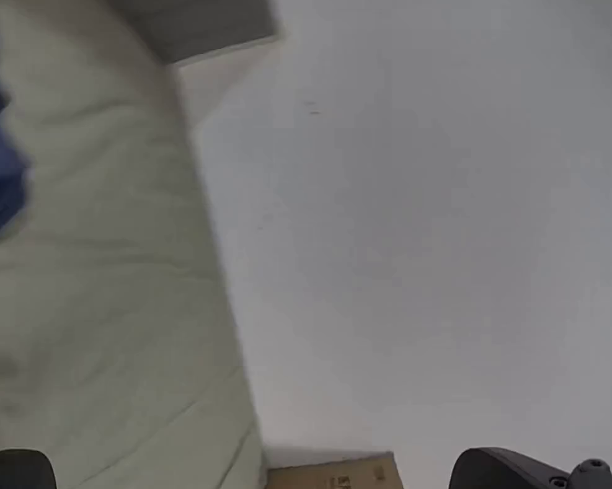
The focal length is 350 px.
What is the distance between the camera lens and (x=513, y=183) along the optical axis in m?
1.12

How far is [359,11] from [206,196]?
0.83m

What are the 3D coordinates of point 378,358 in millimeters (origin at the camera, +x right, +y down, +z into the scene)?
(256, 383, 1154)

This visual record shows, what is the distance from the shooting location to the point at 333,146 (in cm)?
110.1

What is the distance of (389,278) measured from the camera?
1134 millimetres

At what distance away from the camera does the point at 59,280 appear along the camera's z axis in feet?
1.03

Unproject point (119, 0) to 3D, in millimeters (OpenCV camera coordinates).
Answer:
(-376, -556, 587)

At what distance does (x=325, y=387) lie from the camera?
1.16m

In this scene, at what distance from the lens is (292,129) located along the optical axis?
109.2 centimetres

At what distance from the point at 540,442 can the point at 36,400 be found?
173.7 cm

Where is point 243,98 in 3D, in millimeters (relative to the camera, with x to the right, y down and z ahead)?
(-189, -477, 1079)

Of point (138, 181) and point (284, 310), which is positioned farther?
point (284, 310)

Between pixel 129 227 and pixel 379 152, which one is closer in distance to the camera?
pixel 129 227

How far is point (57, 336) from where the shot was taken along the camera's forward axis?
291mm

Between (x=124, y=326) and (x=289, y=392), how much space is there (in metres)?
0.85

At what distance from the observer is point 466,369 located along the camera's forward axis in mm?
1156

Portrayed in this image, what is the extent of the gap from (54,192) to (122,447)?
12.87 inches

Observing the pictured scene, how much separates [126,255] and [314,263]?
709 mm

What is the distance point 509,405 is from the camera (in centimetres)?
116.2

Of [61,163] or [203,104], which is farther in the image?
[203,104]

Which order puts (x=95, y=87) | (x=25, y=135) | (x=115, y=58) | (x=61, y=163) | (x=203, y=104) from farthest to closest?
1. (x=203, y=104)
2. (x=115, y=58)
3. (x=95, y=87)
4. (x=61, y=163)
5. (x=25, y=135)

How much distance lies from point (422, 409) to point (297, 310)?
606mm

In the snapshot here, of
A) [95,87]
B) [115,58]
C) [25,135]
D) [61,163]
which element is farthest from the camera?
[115,58]
